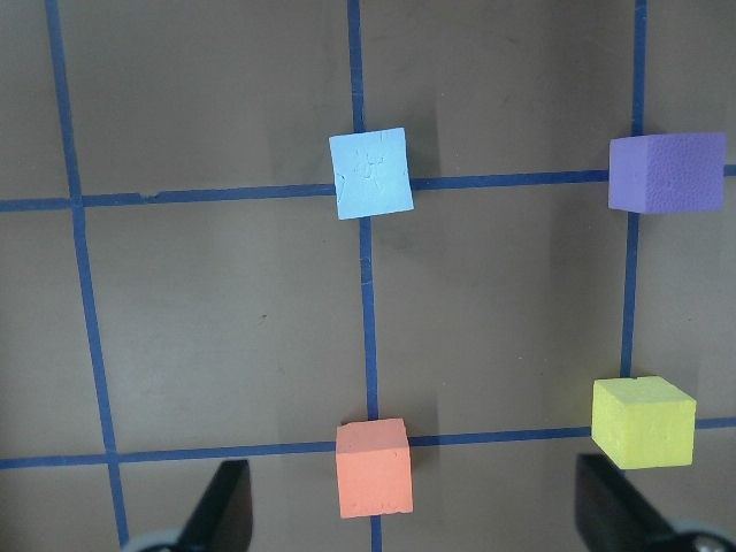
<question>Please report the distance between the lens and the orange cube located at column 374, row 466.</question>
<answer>44.4 centimetres.</answer>
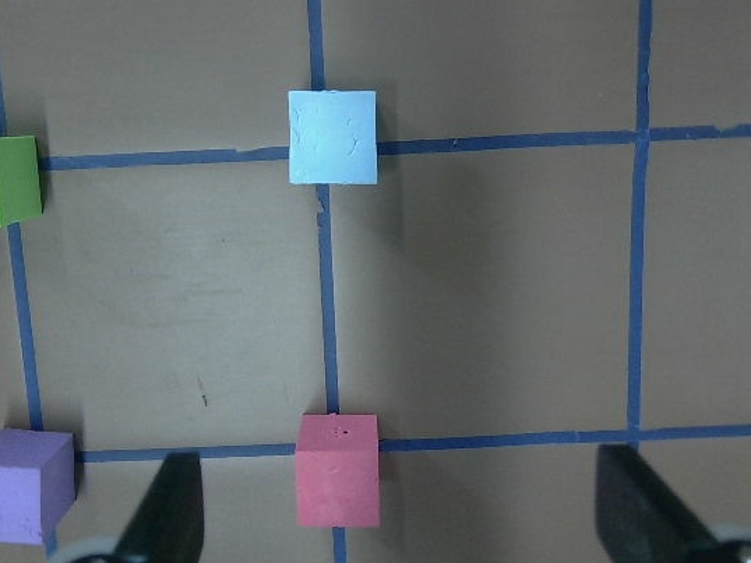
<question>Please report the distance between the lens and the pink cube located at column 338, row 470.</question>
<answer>47.7 centimetres.</answer>
